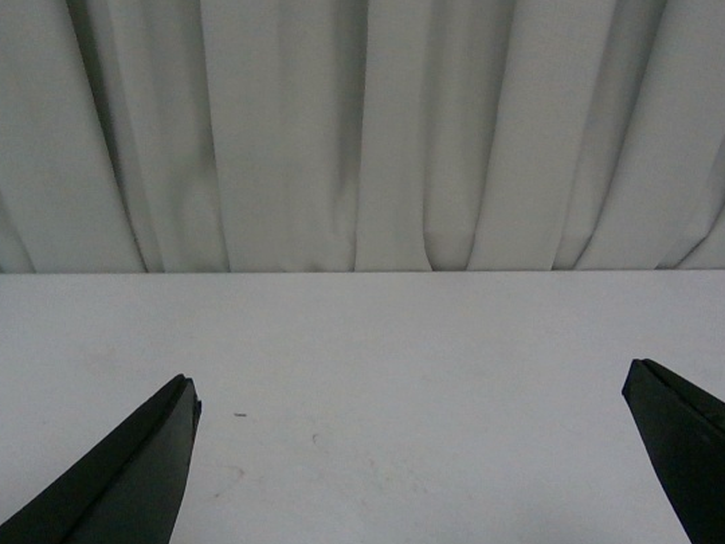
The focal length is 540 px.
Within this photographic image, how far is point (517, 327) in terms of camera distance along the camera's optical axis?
53.7 centimetres

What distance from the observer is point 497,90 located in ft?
1.640

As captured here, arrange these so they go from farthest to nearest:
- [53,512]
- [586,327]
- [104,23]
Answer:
[586,327], [104,23], [53,512]

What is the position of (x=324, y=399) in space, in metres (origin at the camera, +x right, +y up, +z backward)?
(-0.032, -0.107, -0.452)

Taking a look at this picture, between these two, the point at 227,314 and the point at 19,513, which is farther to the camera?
the point at 227,314

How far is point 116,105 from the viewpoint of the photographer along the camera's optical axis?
50.2 centimetres

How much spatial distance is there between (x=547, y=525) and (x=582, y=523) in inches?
0.92

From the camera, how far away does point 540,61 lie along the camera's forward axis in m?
0.459

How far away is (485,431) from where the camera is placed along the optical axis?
1.393 feet

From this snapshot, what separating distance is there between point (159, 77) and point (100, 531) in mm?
490

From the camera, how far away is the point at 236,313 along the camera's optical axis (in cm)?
55.4

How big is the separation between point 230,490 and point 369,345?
7.44 inches

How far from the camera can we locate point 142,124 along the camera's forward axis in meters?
0.495

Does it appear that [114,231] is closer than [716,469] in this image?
No

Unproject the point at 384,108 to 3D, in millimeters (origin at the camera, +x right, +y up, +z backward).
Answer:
(20, 148, -479)

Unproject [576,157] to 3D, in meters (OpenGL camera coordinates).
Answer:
(0.206, 0.110, -0.518)

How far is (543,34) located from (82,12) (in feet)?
1.320

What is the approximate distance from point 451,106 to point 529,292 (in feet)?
0.727

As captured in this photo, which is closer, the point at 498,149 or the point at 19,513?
the point at 19,513

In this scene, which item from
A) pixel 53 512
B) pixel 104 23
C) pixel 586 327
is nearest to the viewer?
pixel 53 512

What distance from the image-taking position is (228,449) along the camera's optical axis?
407 millimetres

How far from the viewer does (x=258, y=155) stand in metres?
0.515

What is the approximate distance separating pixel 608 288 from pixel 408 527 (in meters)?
0.376
